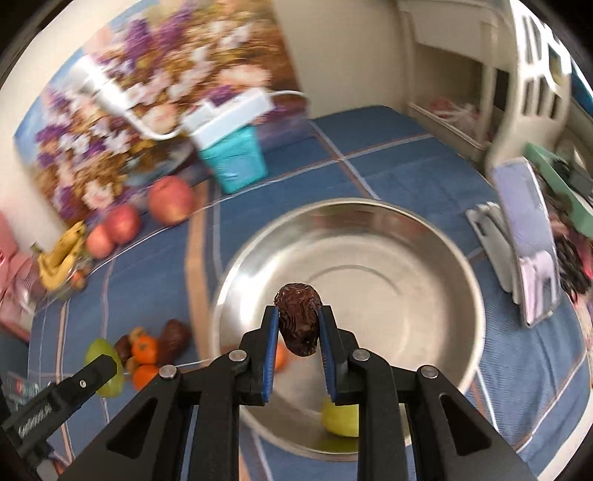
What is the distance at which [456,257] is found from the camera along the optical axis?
15.7cm

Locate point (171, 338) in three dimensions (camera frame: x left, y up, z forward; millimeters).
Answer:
(121, -83, 187)

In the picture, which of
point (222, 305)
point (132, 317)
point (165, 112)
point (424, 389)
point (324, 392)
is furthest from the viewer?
point (165, 112)

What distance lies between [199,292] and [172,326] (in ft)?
0.170

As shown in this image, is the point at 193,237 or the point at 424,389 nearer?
the point at 424,389

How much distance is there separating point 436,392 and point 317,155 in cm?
33.5

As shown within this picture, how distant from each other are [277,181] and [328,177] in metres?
0.072

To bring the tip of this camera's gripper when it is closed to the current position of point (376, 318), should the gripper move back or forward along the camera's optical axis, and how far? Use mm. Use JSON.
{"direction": "forward", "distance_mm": 53}

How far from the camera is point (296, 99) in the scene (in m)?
0.304

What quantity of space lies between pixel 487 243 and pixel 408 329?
137 mm

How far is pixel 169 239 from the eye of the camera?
0.974 feet

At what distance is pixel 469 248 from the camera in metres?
0.188

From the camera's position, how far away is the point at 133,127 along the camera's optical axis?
0.259 m

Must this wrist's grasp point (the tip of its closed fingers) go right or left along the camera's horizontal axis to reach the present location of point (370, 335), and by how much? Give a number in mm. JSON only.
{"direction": "right", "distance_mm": 61}

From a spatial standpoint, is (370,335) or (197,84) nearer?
(370,335)

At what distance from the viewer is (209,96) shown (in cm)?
26.8

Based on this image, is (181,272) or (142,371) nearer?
(142,371)

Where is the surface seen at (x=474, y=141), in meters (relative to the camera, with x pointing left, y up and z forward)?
(-0.307, 0.193, 0.262)

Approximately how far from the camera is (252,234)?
0.844ft

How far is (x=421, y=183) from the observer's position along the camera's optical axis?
24.8cm

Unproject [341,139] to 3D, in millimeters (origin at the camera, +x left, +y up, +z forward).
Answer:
(-76, 189, 336)

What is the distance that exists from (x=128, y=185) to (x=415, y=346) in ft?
1.591

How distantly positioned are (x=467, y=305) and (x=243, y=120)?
1.033ft

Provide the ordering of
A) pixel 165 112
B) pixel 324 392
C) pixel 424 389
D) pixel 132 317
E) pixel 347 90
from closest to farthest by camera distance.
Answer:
pixel 424 389 → pixel 324 392 → pixel 132 317 → pixel 165 112 → pixel 347 90

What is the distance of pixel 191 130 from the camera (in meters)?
0.232

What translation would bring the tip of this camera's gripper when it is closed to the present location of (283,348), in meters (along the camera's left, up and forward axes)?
(0.011, -0.040, 0.045)

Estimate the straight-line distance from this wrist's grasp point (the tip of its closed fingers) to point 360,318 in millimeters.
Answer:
80
